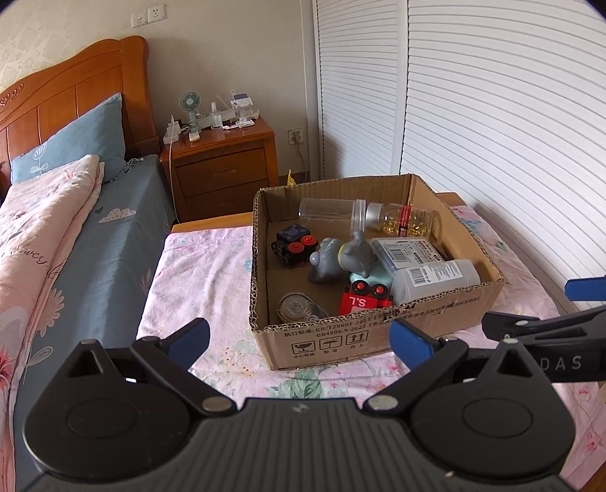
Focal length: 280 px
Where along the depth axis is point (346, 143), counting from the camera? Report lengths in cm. ~122.0 cm
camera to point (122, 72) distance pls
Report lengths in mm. ~869 mm
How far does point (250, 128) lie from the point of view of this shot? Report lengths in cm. ~111.2 cm
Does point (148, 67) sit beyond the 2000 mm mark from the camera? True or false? false
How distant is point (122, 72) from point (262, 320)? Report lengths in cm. ~130.4 cm
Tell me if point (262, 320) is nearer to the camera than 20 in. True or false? true
